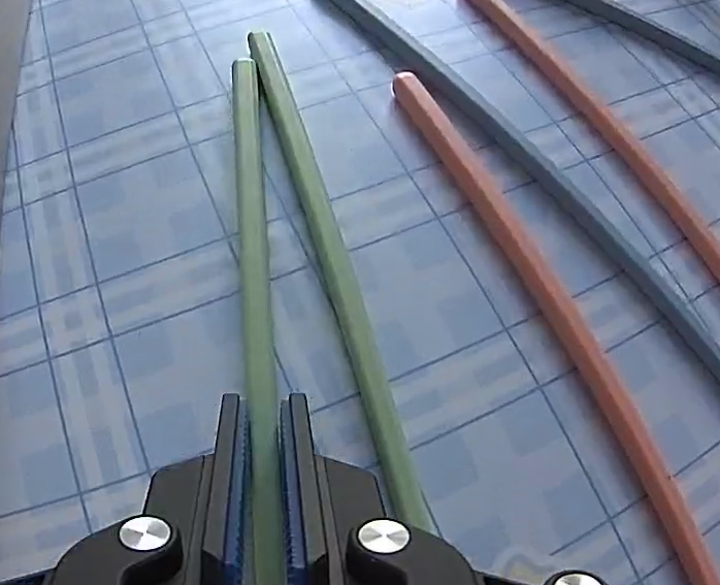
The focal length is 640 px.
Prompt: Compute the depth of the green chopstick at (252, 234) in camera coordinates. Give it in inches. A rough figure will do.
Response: 6 inches.

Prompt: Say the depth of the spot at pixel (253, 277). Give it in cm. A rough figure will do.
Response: 15 centimeters.

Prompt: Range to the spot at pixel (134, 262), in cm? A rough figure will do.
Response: 15 centimeters.

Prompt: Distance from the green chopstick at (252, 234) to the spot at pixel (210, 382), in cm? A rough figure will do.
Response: 4 centimeters.

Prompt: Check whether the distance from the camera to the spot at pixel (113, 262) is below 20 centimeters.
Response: Yes.

